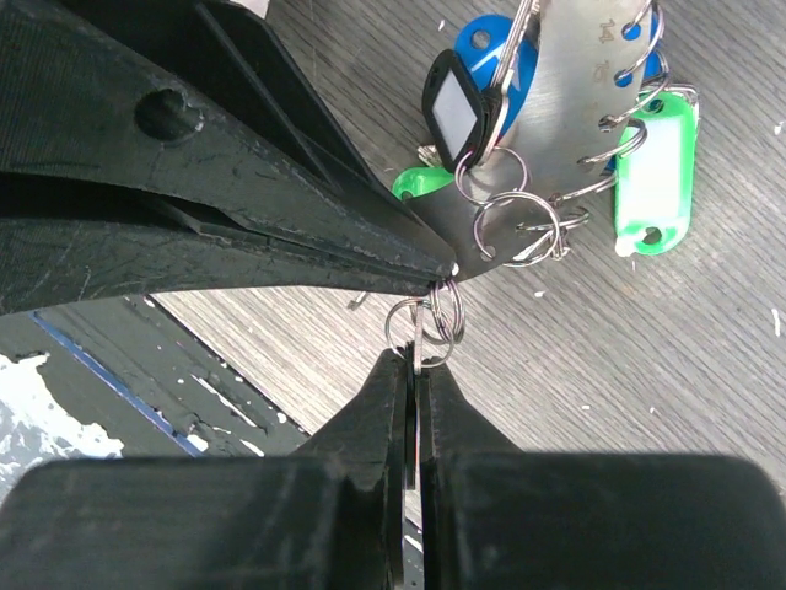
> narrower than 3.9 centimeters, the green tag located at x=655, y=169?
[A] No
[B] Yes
[B] Yes
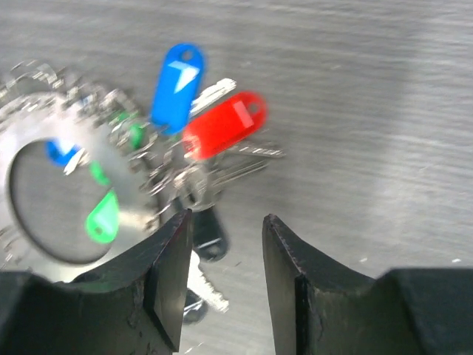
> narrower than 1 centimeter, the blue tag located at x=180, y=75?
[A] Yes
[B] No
[B] No
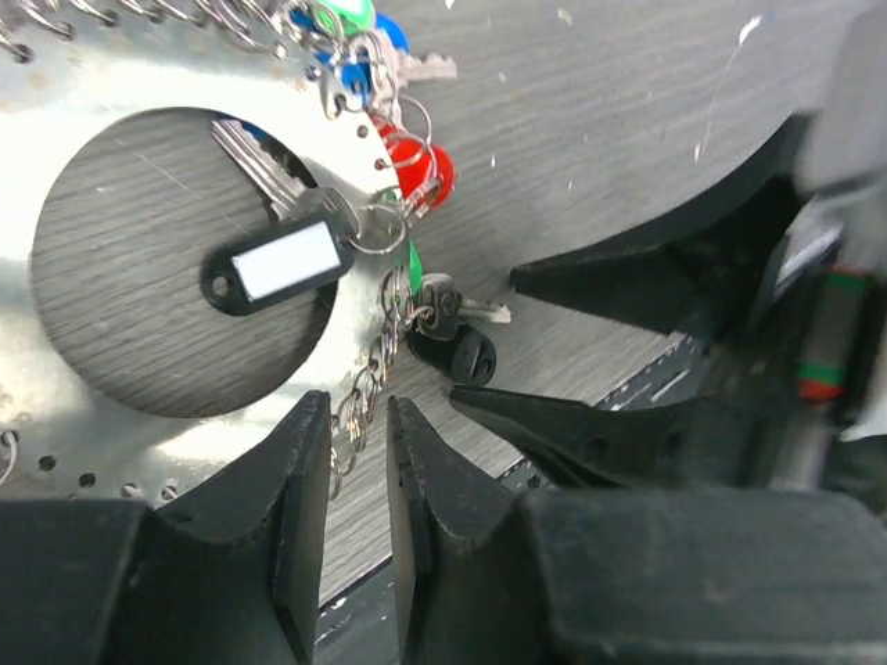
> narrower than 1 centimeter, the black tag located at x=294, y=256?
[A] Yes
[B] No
[B] No
